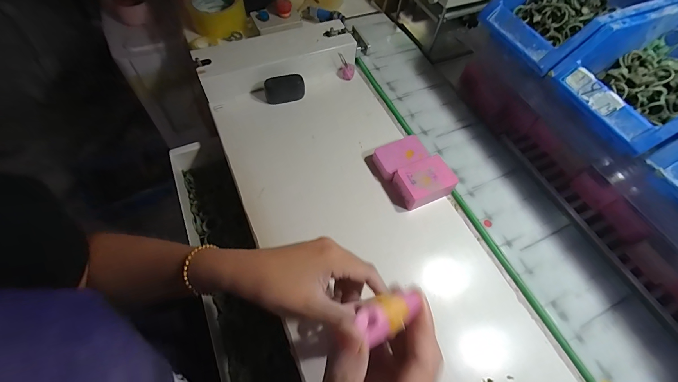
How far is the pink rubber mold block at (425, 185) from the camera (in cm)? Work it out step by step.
Edge pixels: (398, 192), (451, 170)
Physical span ~ 7.5 cm
Apparent span = sqrt((451 - 398)**2 + (192 - 170)**2) = 57 px
Focal length ~ 300 px
Distance from the camera = focal length * physical span / apparent span = 300 * 7.5 / 57 = 39.5 cm
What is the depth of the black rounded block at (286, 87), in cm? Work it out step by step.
Edge pixels: (264, 92), (305, 85)
Physical span ~ 6.6 cm
Apparent span = sqrt((305 - 264)**2 + (92 - 85)**2) = 42 px
Distance from the camera = focal length * physical span / apparent span = 300 * 6.6 / 42 = 47.1 cm
